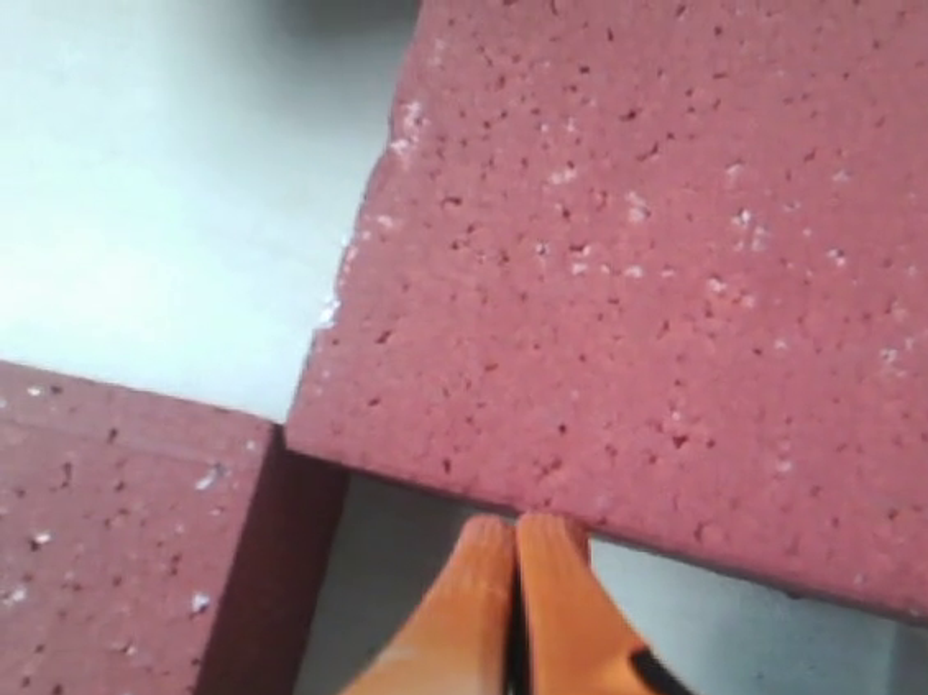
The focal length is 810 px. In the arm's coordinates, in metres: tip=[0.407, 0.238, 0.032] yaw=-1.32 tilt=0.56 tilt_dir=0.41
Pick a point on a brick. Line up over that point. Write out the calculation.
Brick: at (166, 533)
Going straight down, the gripper lands at: (518, 574)
Offset right in the picture ≈ -0.054 m
Offset up in the picture ≈ 0.006 m
Picture right, in the arm's axes = (cos(yaw), sin(yaw)) = (cos(-1.32), sin(-1.32)) = (0.248, -0.969)
Picture up, in the arm's axes = (-sin(yaw), cos(yaw)) = (0.969, 0.248)
Move = offset right × picture right + offset up × picture up = -0.054 × (0.248, -0.969) + 0.006 × (0.969, 0.248) = (-0.008, 0.054) m
New position = tip + move = (0.407, 0.238) + (-0.008, 0.054) = (0.399, 0.292) m
Length of the move = √((-0.008)² + 0.054²) = 0.055 m
Lined up already (within 0.02 m)? 0.055 ≥ 0.02, so no
